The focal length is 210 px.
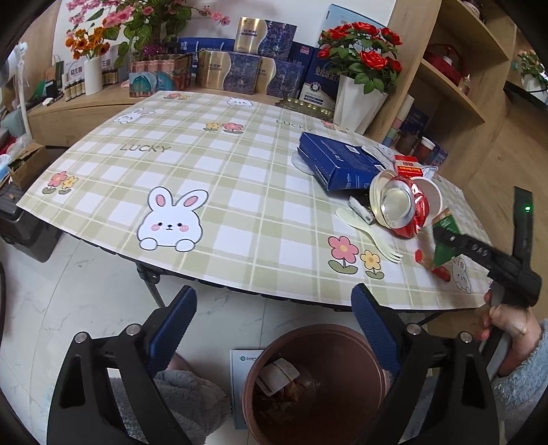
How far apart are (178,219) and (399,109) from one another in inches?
29.61

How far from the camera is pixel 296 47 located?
598 millimetres

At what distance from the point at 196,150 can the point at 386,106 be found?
2.110 feet

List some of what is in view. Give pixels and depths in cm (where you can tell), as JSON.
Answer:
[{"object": "wooden shelf", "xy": [455, 85]}, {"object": "crushed red can", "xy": [397, 205], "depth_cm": 25.3}, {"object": "white cup", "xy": [429, 195], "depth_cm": 27.8}, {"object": "blue box", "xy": [338, 164], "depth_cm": 26.3}, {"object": "red stick packet", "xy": [435, 267], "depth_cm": 23.3}, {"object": "brown bin", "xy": [318, 330], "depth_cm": 32.5}]

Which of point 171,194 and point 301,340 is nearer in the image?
point 171,194

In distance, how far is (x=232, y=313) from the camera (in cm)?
62.4

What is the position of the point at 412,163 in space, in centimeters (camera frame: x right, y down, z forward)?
(30.1, -13.7, 36.5)

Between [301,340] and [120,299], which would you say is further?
[120,299]

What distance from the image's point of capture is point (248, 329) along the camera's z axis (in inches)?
23.79

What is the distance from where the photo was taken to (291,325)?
0.65m

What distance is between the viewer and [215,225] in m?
0.22

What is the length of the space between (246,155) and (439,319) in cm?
101.2

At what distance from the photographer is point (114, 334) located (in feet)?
1.50

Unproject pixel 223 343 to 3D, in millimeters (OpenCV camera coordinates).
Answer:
(-148, 348, 555)

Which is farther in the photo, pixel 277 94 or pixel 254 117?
pixel 277 94

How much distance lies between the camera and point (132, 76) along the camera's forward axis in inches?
18.45

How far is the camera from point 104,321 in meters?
0.47

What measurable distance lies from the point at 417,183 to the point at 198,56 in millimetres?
889
